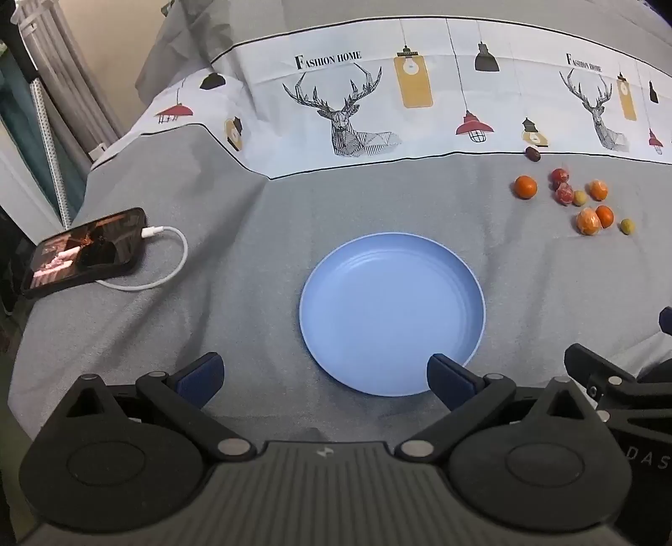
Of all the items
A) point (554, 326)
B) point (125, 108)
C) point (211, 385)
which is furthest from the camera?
point (125, 108)

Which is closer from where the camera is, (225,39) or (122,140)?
(122,140)

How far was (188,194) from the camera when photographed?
340 millimetres

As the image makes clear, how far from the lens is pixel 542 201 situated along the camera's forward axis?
0.404 m

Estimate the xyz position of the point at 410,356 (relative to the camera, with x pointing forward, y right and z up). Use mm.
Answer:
(313, 87, -79)

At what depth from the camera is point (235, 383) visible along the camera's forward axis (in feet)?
1.013

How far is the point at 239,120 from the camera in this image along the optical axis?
50.2cm

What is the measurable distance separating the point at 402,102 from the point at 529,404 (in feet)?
1.960

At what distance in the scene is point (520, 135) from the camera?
19.48 inches

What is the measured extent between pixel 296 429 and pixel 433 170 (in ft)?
1.438

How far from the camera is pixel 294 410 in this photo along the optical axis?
0.285m

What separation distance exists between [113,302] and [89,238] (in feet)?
0.288

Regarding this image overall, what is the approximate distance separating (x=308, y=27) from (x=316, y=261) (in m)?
0.472

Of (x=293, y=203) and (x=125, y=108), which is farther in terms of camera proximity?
(x=125, y=108)

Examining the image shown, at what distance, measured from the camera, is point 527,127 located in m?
0.494

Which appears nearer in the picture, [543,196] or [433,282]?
[433,282]

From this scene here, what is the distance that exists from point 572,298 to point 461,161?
29.9 cm

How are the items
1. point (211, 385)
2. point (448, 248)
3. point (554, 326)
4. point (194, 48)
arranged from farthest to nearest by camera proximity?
point (194, 48), point (448, 248), point (554, 326), point (211, 385)

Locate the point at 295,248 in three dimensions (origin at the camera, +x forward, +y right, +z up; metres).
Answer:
(0.425, -0.044, 0.044)

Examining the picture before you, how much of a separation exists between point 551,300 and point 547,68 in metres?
0.557

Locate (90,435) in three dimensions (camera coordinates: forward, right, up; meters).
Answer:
(0.051, -0.056, -0.037)

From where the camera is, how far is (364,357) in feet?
1.049

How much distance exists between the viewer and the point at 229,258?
0.408 metres
